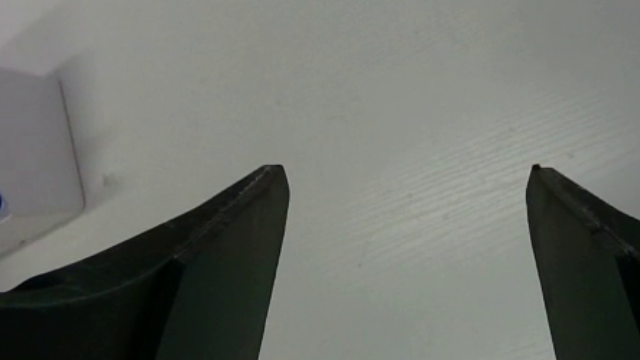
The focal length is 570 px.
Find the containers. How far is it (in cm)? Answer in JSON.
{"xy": [5, 139], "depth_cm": 48.8}
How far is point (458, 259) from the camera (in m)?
0.38
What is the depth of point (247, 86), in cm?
47.0
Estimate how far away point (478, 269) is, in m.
0.37
